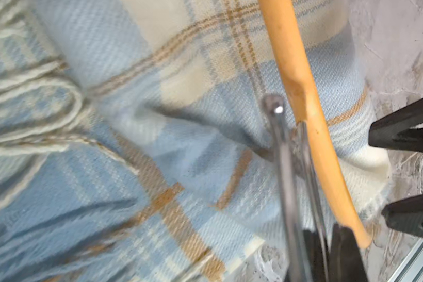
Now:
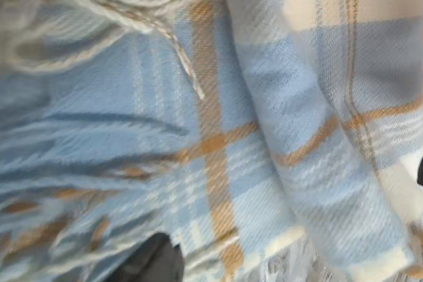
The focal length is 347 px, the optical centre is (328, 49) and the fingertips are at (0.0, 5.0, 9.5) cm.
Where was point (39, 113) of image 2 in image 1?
[1, 239]
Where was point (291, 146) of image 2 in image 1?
[215, 195]
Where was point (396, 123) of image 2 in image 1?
[332, 132]
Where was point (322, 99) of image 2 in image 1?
[230, 144]
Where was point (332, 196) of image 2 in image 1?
[269, 213]
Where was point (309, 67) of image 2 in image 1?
[203, 132]
